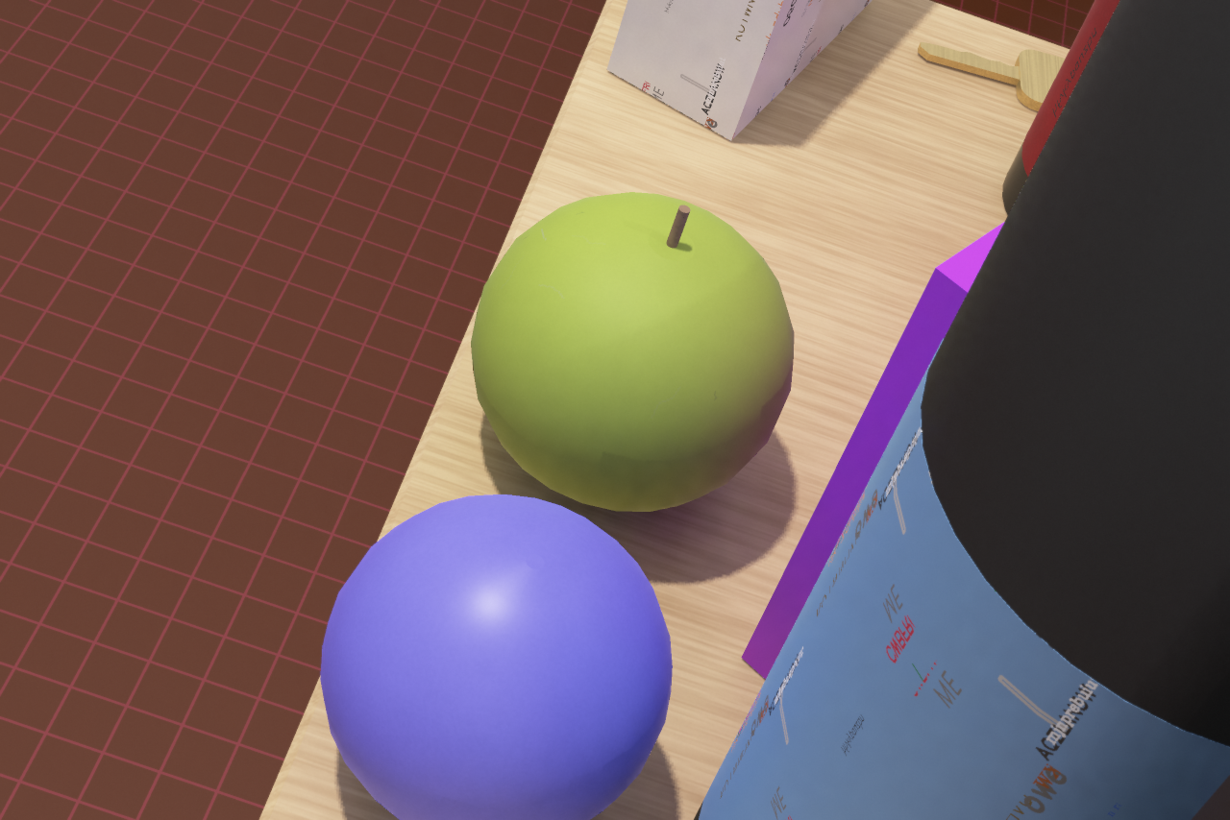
nearest pick (the ball seen at (496, 664), the spot at (799, 10))	the ball seen at (496, 664)
range the spot at (282, 88) to the ball seen at (496, 664)	68.4 inches
straight-line distance the spot at (799, 10) to the spot at (789, 732)	11.4 inches
Distance (the spot at (501, 512), the spot at (394, 781))	2.1 inches
the spot at (282, 88) distance from viewpoint	79.2 inches
range to the spot at (501, 512)	14.4 inches
the spot at (209, 200) camera range	73.9 inches
deeper of the spot at (394, 781) and the spot at (1066, 43)	the spot at (1066, 43)
